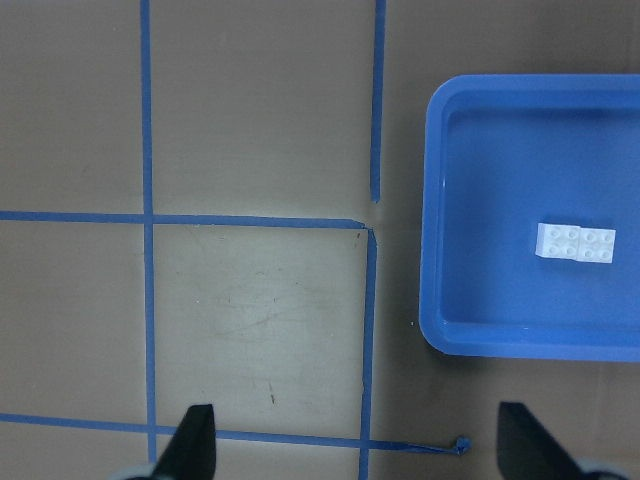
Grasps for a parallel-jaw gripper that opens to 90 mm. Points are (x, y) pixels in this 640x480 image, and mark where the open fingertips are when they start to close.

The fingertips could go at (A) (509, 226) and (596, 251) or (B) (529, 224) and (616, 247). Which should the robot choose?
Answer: B

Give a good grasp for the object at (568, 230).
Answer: [[567, 268], [575, 214]]

